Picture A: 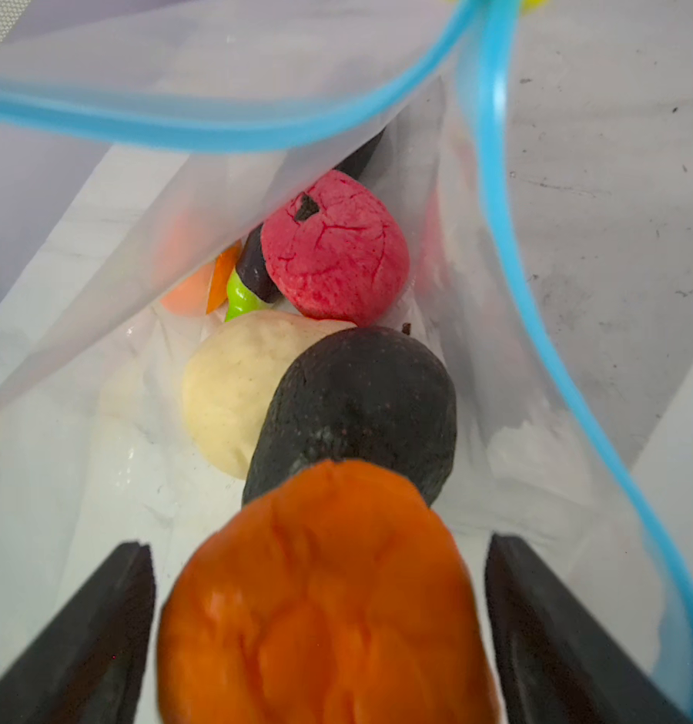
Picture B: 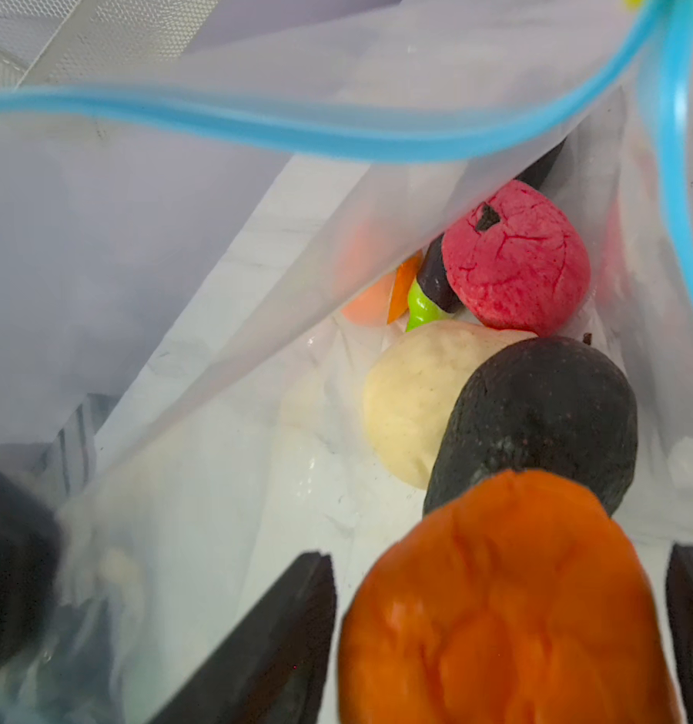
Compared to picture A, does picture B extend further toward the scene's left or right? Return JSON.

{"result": "left"}

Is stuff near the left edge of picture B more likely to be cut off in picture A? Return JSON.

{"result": "yes"}

